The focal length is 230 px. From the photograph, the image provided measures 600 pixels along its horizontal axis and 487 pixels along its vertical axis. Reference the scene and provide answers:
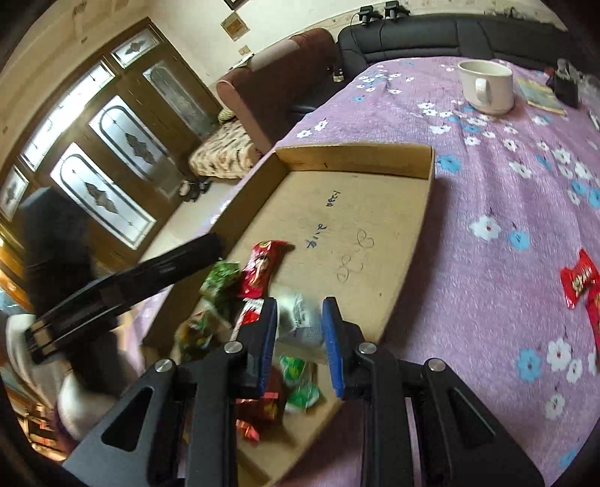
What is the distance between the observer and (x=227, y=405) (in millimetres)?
52

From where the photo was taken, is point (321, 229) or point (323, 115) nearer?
point (321, 229)

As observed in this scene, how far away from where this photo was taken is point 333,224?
209 mm

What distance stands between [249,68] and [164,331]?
4.179ft

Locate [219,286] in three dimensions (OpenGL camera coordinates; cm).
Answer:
(-6.8, -3.3, -19.1)

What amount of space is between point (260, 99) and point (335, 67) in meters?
0.600

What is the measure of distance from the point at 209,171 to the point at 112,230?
1497mm

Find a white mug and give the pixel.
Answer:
(485, 86)

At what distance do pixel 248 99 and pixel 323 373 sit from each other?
4.196ft

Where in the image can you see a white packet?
[302, 318]

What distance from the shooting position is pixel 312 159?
260 mm

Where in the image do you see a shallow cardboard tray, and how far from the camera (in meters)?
(356, 157), 0.219 meters

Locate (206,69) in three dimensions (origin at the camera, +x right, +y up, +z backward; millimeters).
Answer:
(-1188, 2309, -2134)

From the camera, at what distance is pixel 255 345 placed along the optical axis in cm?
8.2

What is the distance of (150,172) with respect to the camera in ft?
7.611

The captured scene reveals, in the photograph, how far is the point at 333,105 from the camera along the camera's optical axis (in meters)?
0.365

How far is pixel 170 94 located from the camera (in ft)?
6.914

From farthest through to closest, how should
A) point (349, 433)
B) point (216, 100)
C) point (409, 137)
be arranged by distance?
point (216, 100) → point (409, 137) → point (349, 433)

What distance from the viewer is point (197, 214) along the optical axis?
7.498 ft

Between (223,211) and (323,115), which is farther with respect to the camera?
(323,115)
